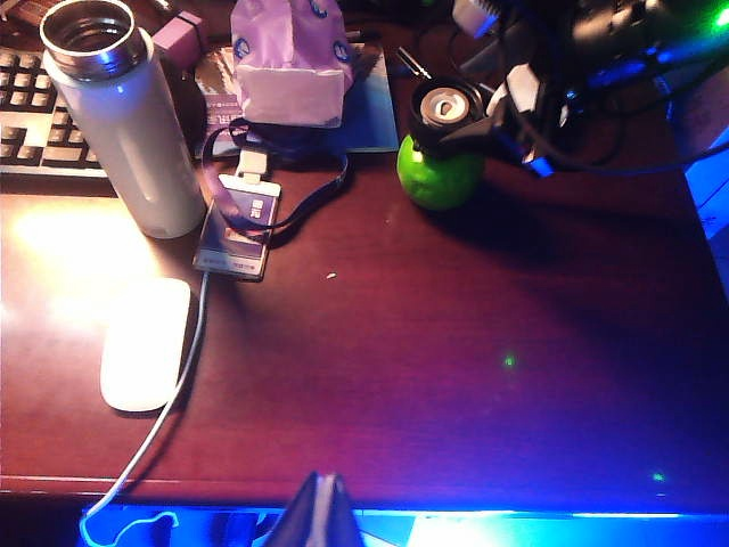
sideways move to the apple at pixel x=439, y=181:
right 64 millimeters
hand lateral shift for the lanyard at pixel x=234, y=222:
left 124 millimeters
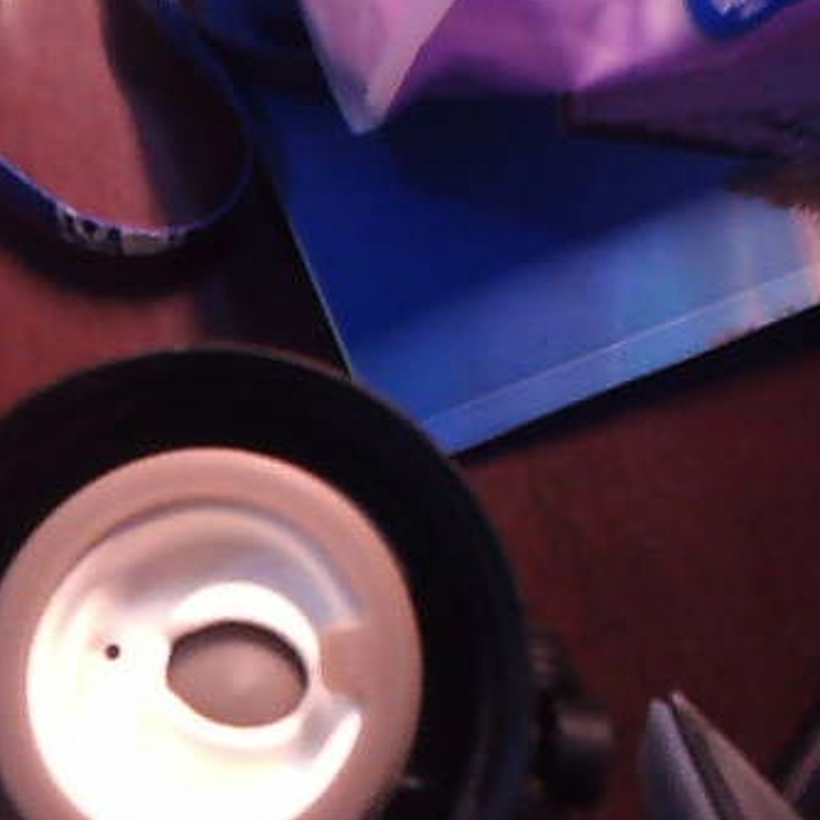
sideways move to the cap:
left 3 millimeters
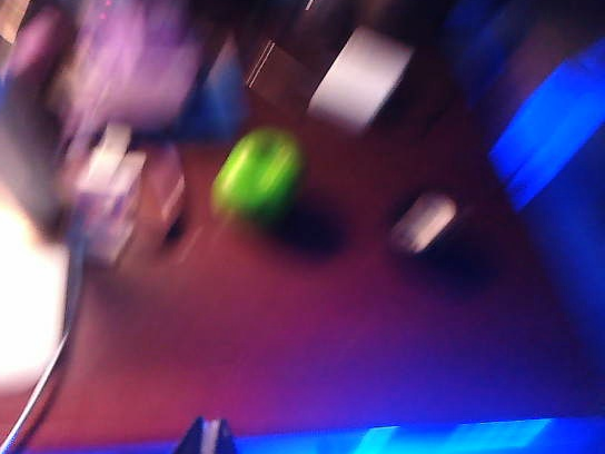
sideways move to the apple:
right 7 millimeters
